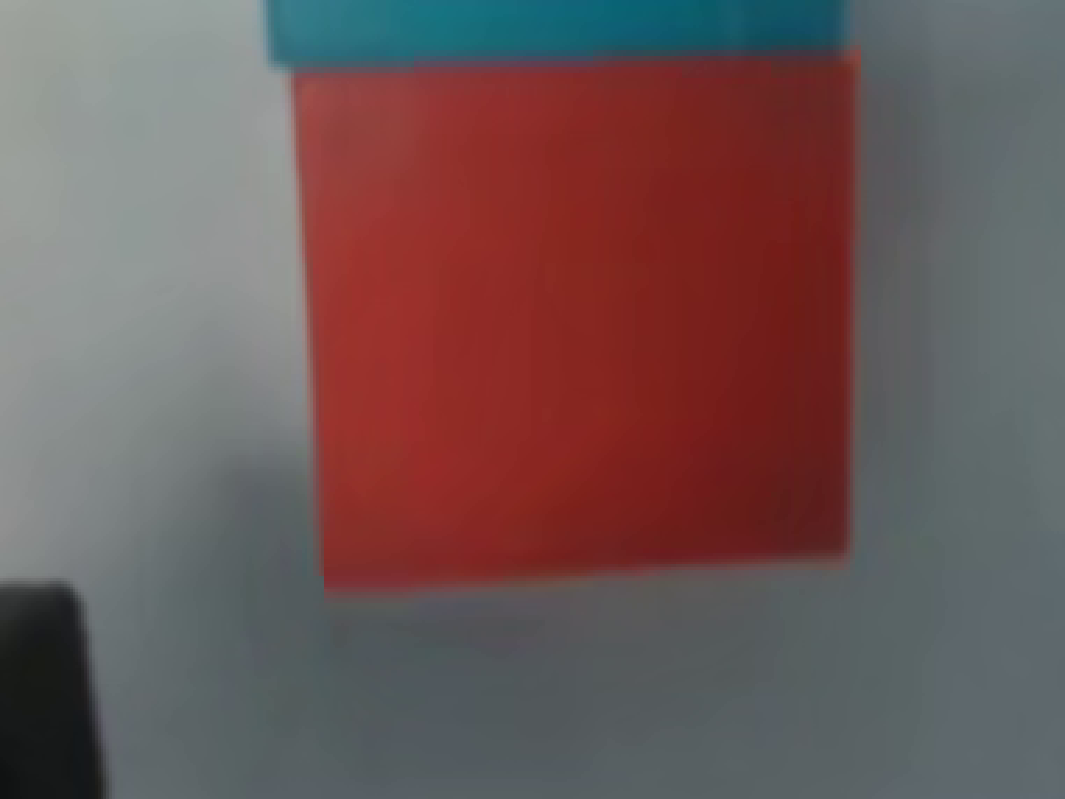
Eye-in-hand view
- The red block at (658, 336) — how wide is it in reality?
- About 0.040 metres.
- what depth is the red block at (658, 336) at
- About 0.127 metres.
